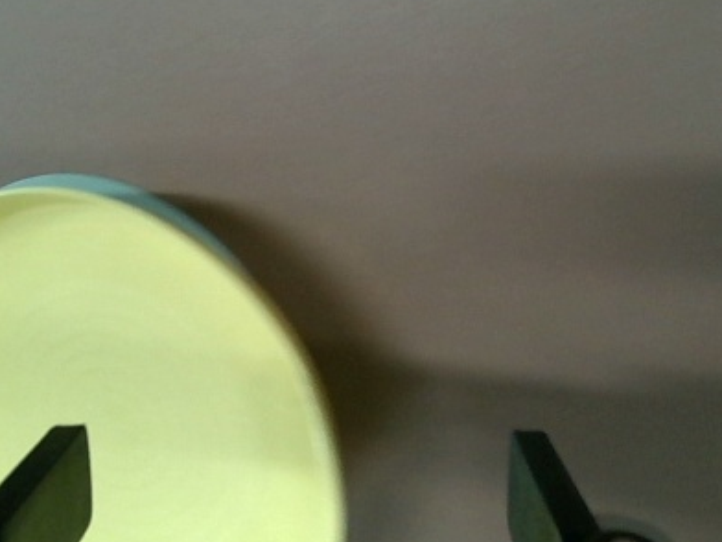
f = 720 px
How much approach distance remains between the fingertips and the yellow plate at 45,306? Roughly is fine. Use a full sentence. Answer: The approach-axis offset between the TCP and the yellow plate at 45,306 is 0.11 meters.
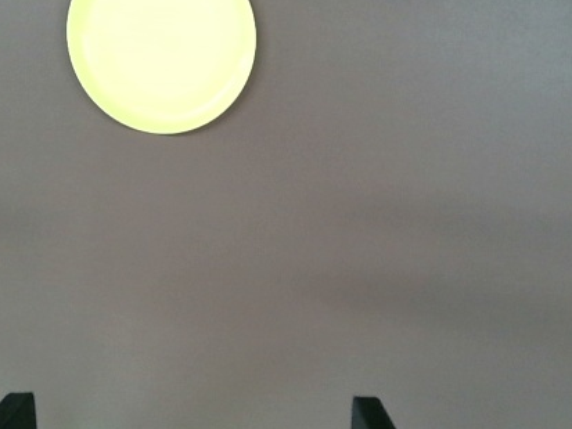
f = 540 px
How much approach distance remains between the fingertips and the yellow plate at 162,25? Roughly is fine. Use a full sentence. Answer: The approach-axis offset between the TCP and the yellow plate at 162,25 is 0.40 meters.
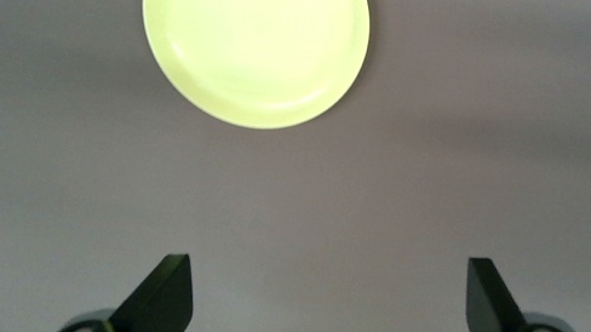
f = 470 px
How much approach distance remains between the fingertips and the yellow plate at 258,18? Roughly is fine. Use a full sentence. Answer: The approach-axis offset between the TCP and the yellow plate at 258,18 is 0.24 meters.
